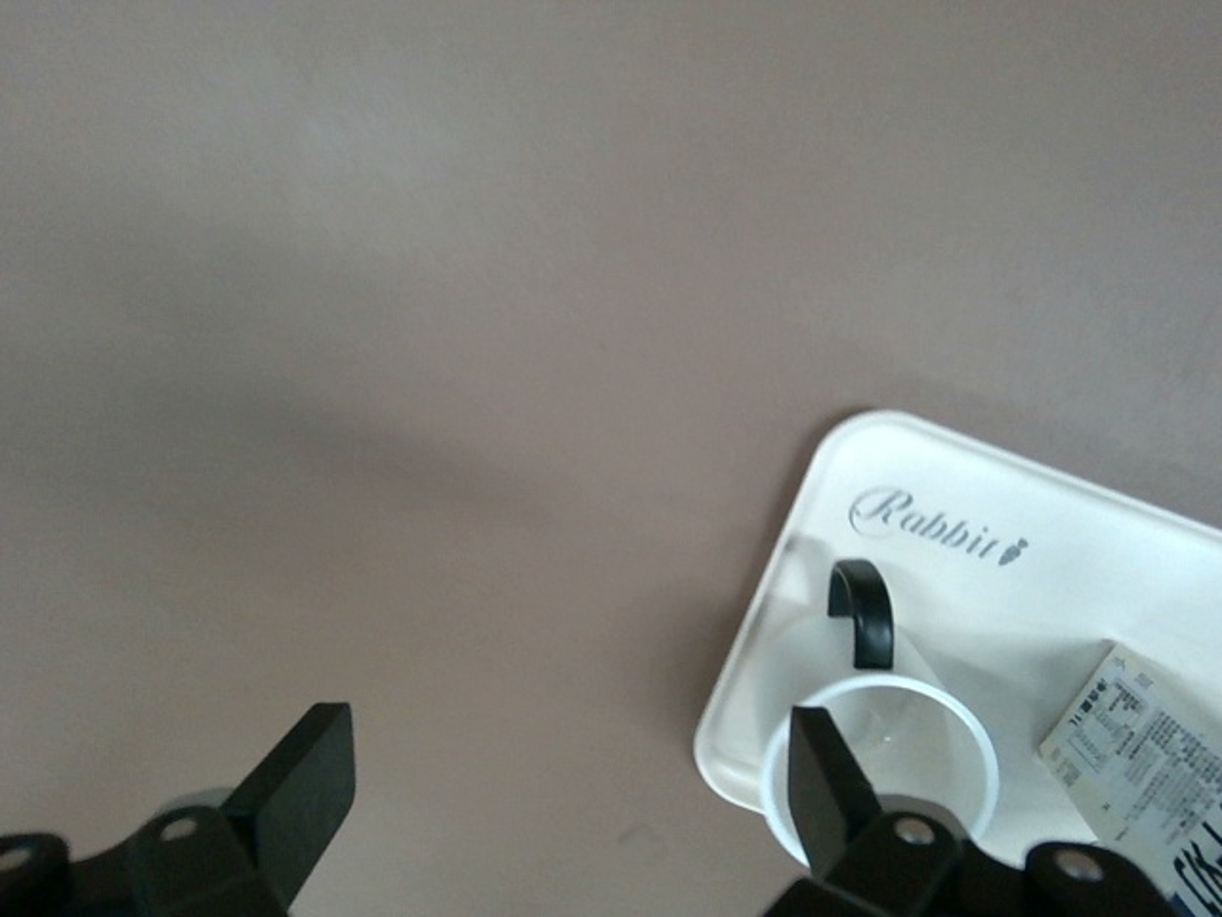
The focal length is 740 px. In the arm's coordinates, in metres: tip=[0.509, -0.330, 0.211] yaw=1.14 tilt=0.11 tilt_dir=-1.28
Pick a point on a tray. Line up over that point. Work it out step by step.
Tray: pixel (1016, 564)
Where the gripper would land: (631, 520)
Error right in the image ≈ 0.190 m
Error up in the image ≈ -0.023 m
Image right, in the arm's axes = (cos(yaw), sin(yaw)) = (cos(1.14), sin(1.14)) = (0.418, 0.909)
Image up, in the arm's axes = (-sin(yaw), cos(yaw)) = (-0.909, 0.418)
Move = error right * image right + error up * image up = 0.190 * (0.418, 0.909) + (-0.023) * (-0.909, 0.418) = (0.100, 0.163) m
New position = tip + move = (0.509, -0.330) + (0.100, 0.163) = (0.609, -0.167) m
Distance to move = sqrt(0.100^2 + 0.163^2) = 0.191 m
Lined up before the move (within 0.02 m)? 0.191 >= 0.02, so no
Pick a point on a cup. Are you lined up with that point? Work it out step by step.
Cup: pixel (919, 744)
Where the gripper would land: (631, 520)
Error right in the image ≈ 0.146 m
Error up in the image ≈ -0.116 m
Image right, in the arm's axes = (cos(yaw), sin(yaw)) = (cos(1.14), sin(1.14)) = (0.418, 0.909)
Image up, in the arm's axes = (-sin(yaw), cos(yaw)) = (-0.909, 0.418)
Move = error right * image right + error up * image up = 0.146 * (0.418, 0.909) + (-0.116) * (-0.909, 0.418) = (0.166, 0.084) m
New position = tip + move = (0.509, -0.330) + (0.166, 0.084) = (0.675, -0.246) m
Distance to move = sqrt(0.166^2 + 0.084^2) = 0.186 m
Lined up (within 0.02 m)? 0.186 >= 0.02, so no
